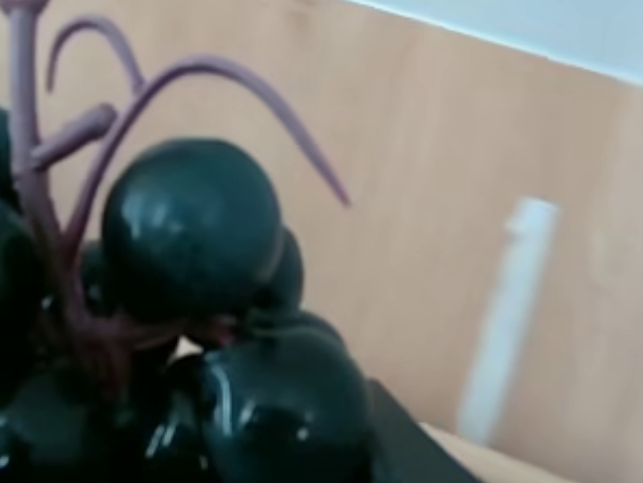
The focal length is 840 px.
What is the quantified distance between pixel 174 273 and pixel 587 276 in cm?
23.9

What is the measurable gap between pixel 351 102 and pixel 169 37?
0.264 ft

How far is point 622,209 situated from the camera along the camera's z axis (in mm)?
313

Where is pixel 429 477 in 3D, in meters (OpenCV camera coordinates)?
(0.011, 0.024, 0.089)

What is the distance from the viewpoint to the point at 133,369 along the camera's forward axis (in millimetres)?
103

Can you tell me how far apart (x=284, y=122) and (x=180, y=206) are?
9.11 inches

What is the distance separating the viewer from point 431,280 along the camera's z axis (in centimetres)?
30.9

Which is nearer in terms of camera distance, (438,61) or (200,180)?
(200,180)

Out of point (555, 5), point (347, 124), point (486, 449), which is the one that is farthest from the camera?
point (347, 124)

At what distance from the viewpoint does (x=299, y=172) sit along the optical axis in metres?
0.322

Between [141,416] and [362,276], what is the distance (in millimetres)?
214

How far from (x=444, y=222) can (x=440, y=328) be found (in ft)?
0.129

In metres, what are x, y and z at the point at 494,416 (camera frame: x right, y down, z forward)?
(0.059, 0.060, 0.295)

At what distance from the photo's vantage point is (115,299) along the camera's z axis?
0.102 m

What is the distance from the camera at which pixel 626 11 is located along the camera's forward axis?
286 millimetres

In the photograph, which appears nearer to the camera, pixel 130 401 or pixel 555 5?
pixel 130 401

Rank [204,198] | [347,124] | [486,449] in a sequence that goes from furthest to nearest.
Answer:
[347,124]
[486,449]
[204,198]

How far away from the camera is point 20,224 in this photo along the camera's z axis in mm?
98

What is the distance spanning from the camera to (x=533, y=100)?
0.325 metres

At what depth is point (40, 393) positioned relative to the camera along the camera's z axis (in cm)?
9.4

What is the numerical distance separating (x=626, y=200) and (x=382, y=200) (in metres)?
0.089

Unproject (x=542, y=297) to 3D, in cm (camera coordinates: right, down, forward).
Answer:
(7.8, 2.0, 30.5)

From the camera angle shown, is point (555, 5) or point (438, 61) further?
point (438, 61)
